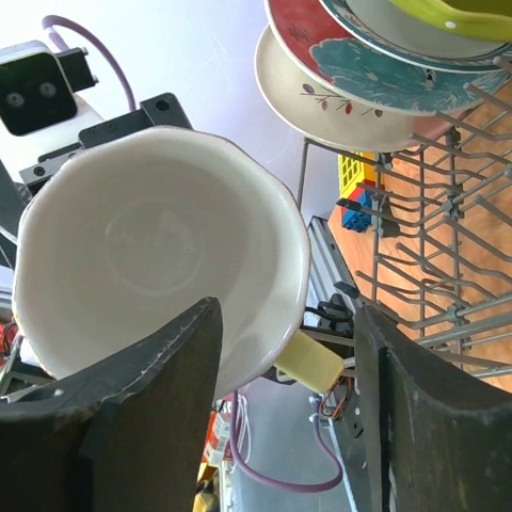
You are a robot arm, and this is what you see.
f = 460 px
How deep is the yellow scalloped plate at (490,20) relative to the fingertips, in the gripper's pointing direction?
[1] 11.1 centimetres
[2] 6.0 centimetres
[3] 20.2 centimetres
[3] 20.2 centimetres

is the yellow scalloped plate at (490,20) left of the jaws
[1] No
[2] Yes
[1] No

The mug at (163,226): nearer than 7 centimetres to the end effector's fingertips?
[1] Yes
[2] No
[1] Yes

